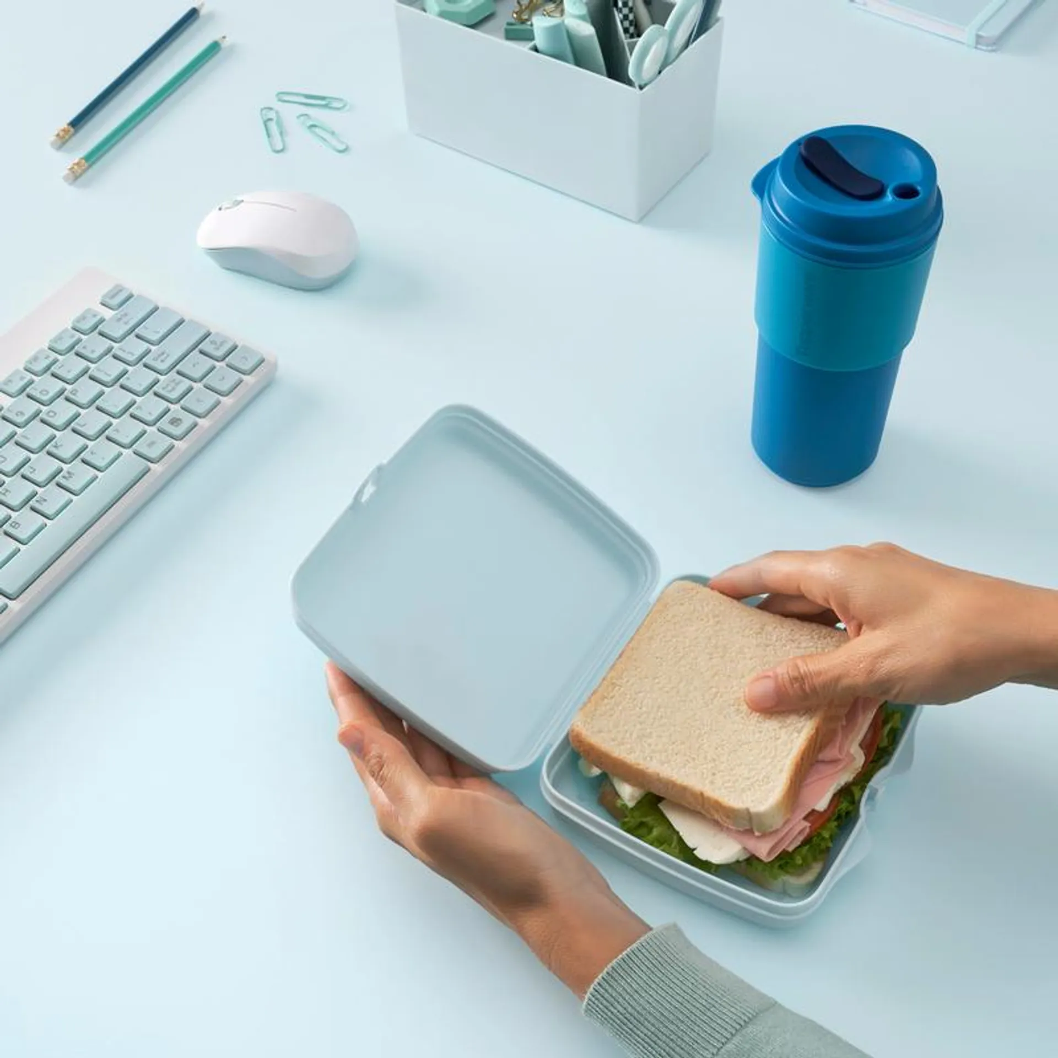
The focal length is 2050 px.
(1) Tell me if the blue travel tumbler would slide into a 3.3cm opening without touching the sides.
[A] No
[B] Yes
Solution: A
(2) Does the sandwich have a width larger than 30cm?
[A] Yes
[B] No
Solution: B
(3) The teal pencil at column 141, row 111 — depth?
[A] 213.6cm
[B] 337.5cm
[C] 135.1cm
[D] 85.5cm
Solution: C
